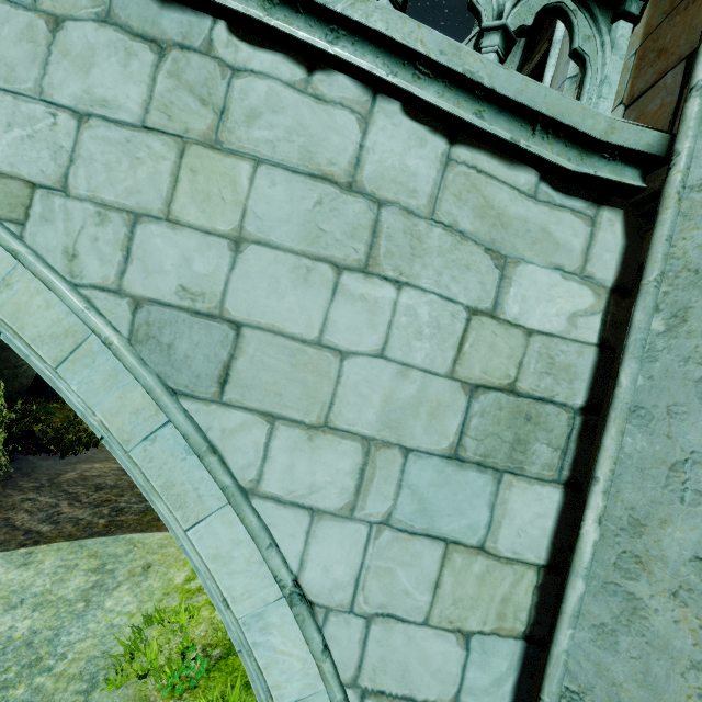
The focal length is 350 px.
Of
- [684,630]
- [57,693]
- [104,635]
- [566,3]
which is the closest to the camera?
[684,630]

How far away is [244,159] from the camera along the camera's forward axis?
182 cm

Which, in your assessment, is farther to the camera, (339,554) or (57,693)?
(57,693)

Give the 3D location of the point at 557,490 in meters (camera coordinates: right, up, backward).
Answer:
(1.10, -0.74, -1.87)

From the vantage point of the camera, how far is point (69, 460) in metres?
10.1

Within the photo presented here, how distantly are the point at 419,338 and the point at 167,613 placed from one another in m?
6.32

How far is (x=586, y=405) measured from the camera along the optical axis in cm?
188

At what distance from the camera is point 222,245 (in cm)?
182

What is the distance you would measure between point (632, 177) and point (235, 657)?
6.52 metres

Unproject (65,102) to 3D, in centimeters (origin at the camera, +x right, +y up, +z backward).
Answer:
(-147, 127, -180)

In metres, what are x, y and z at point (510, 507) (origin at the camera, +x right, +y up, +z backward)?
(0.85, -0.83, -1.86)

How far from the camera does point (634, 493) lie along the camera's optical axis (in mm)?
1454

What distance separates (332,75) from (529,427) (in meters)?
2.12

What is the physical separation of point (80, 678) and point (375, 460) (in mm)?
5737

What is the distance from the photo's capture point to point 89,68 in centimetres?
180

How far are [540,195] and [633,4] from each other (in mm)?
1335

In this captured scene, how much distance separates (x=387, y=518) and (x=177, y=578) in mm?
6099

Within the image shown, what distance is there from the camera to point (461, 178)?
6.08 ft

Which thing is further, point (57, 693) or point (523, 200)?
point (57, 693)

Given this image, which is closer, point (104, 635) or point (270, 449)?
point (270, 449)

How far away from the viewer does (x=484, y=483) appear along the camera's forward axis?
6.12ft

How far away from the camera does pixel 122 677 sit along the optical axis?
4340mm

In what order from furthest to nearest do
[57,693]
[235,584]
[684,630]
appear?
[57,693]
[235,584]
[684,630]
